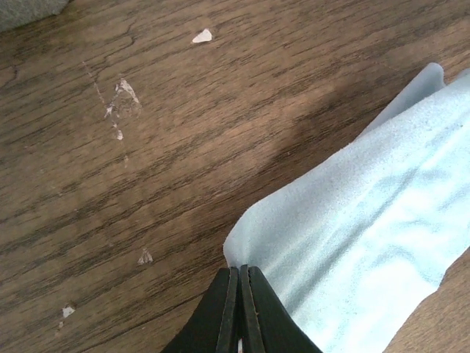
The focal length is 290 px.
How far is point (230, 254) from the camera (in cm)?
10.3
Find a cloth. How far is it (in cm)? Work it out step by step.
Location: (355, 242)
Opposite edges: (333, 155), (451, 263)
Apparent size = √((451 − 333)² + (263 − 155)²) = 160 px
True size ≈ 6.9 cm
Depth = focal length × true size ÷ apparent size = 290 × 6.9 ÷ 160 = 12.5 cm
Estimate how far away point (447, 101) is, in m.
0.114
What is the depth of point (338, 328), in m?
0.114
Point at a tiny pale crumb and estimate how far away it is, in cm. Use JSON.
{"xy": [204, 36], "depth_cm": 11.5}
